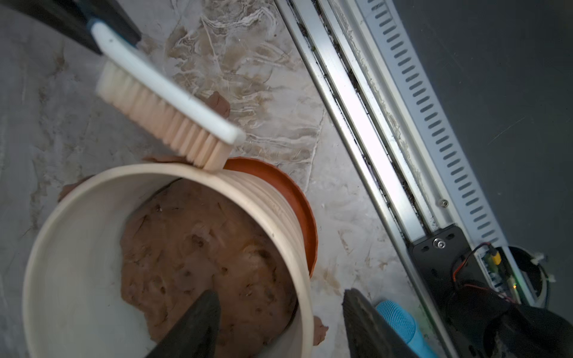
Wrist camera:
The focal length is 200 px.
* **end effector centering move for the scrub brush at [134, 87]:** 8.1 centimetres left; 8.4 centimetres up
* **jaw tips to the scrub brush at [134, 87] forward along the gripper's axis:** 5.8 centimetres
